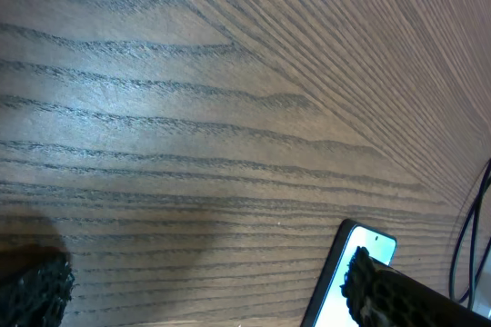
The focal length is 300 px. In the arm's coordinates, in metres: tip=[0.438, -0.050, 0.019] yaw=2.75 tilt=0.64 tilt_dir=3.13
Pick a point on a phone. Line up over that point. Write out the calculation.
Phone: pixel (327, 312)
Spot straight below the gripper: (169, 234)
Error right in the image ≈ 0.108 m
Error up in the image ≈ -0.082 m
Image right, in the arm's axes = (cos(yaw), sin(yaw)) = (cos(2.75), sin(2.75)) = (-0.924, 0.382)
Image up, in the arm's axes = (-sin(yaw), cos(yaw)) = (-0.382, -0.924)
Move = error right × image right + error up × image up = 0.108 × (-0.924, 0.382) + (-0.082) × (-0.382, -0.924) = (-0.068, 0.117) m
Goal = tip + move = (0.438, -0.050) + (-0.068, 0.117) = (0.370, 0.067) m
Length of the move = √((-0.068)² + 0.117²) = 0.135 m
Already lined up (within 0.02 m)? 0.135 ≥ 0.02, so no
